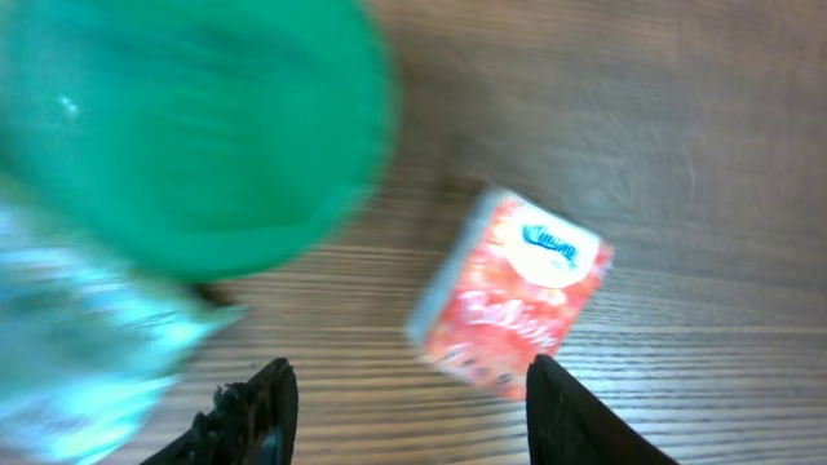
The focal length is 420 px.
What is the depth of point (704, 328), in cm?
20.2
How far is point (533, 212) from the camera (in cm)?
13.9
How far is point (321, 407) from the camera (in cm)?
17.5
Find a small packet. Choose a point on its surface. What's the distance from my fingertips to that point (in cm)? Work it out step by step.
Where the fingertips would meet: at (411, 381), depth ~ 9.5 cm
Small packet: at (526, 265), depth ~ 14.1 cm
Forward = object depth - fingertip depth = 14.1 - 9.5 = 4.6 cm
Right of the fingertips ~ 3.8 cm
Down from the fingertips ~ -2.3 cm
Distance = sqrt(forward**2 + right**2 + down**2) = sqrt(4.6**2 + 3.8**2 + (-2.3)**2) = 6.4 cm
